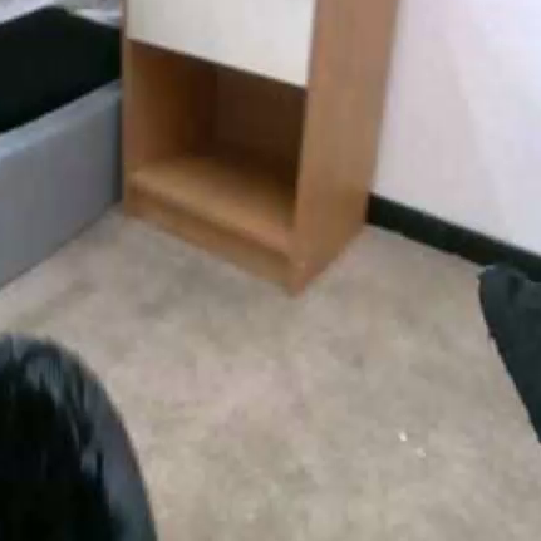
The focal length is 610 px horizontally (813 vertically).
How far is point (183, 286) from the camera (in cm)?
108.2
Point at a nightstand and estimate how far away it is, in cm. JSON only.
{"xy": [257, 40], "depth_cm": 97.8}
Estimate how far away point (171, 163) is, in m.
1.310
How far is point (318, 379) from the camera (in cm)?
91.1
